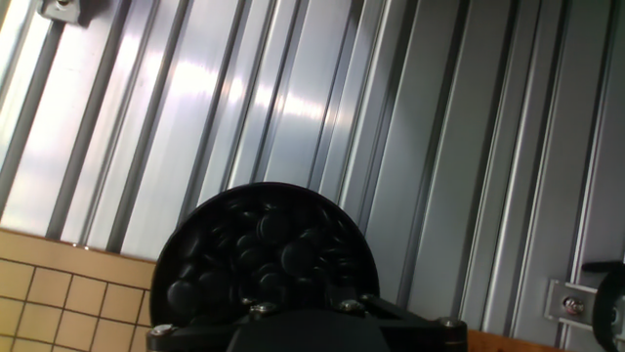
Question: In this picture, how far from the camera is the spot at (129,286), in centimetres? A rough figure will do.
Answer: 29 centimetres

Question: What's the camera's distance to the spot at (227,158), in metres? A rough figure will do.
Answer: 0.31 metres

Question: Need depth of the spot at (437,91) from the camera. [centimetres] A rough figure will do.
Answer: 33 centimetres

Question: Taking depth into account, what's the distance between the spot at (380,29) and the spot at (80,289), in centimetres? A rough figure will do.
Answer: 27 centimetres

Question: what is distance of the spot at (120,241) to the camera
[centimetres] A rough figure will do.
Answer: 30 centimetres

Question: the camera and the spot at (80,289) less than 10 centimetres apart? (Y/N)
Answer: N

